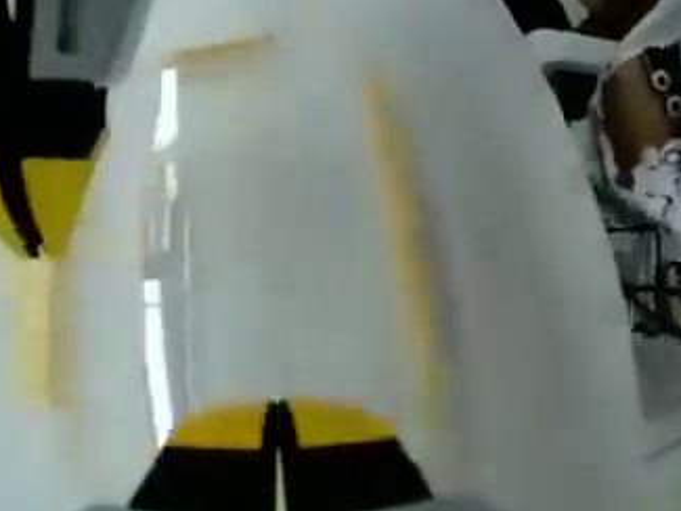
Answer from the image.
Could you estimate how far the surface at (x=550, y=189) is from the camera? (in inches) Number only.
9
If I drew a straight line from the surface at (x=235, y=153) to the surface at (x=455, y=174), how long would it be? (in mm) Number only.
127
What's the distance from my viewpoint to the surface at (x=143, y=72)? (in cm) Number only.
26
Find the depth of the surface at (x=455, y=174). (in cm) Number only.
24
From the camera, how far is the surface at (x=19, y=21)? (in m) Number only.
0.08
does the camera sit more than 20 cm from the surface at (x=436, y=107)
yes
